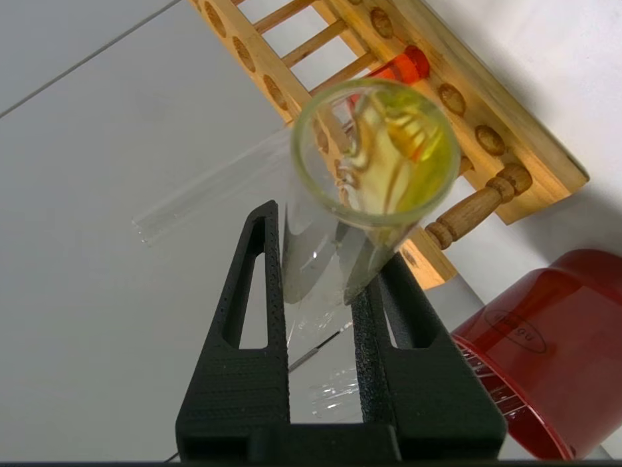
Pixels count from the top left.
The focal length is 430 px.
Report the depth value at the spot at pixel (330,48).
[A] 216 mm
[B] 345 mm
[C] 552 mm
-> [B]
i need the depth for the spot at pixel (87,249)
[A] 48 mm
[B] 205 mm
[C] 100 mm
[D] 421 mm
-> [D]
Determine whether the spot at pixel (347,74) is positioned at a distance of less than 200 mm from the camera.
[A] Yes
[B] No
-> [B]
What depth would a depth sensor at the camera report for the spot at pixel (600,178)?
[A] 115 mm
[B] 206 mm
-> [B]
Please determine how far apart the spot at pixel (347,74) and the spot at pixel (600,178) are.
[A] 210 mm
[B] 144 mm
-> [B]
Is the spot at pixel (601,417) at less than 100 mm from the camera?
[A] Yes
[B] No
-> [B]
Range to the spot at pixel (448,45)?
[A] 1005 mm
[B] 220 mm
[C] 471 mm
-> [B]
Estimate the distance that separates the spot at pixel (497,194) and the spot at pixel (87,249).
[A] 380 mm
[B] 199 mm
[C] 104 mm
-> [A]
